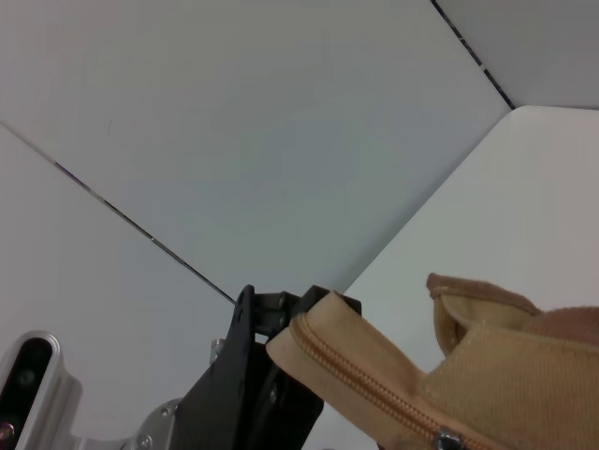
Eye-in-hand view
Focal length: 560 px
Q1. How far does point column 528, row 28 lie from the point of view of this shot? (Unit: millimetres) Leave out the unit.
A1. 532

Q2. camera to point column 292, row 267 distance pls
(Unit: millimetres) Leave out the unit.
A2. 683

Q3. How far does point column 337, row 221 lie from the point of view of this shot? (Unit: millimetres) Leave out the unit.
A3. 681

Q4. distance camera point column 224, row 176
(Unit: millimetres) Leave out the unit.
A4. 626

